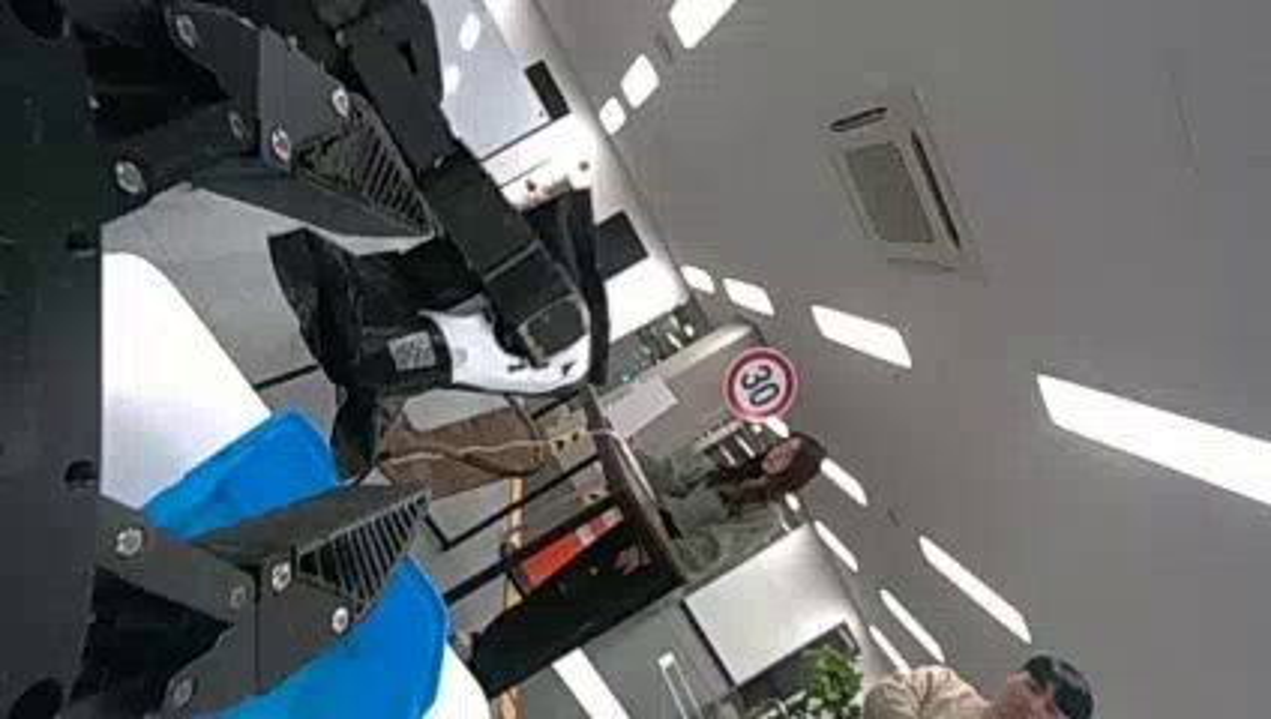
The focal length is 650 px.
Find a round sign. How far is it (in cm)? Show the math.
Pixel: (759, 381)
Endpoints: (723, 384), (795, 384)
Size in the image = 795 - 723 = 72 px
Actual size ≈ 43.7 cm
Distance from the camera = focal length × actual size / size in the image = 650 × 43.7 / 72 = 394.5 cm
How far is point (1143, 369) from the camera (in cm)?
234.2
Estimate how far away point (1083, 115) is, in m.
2.028
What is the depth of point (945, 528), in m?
4.579
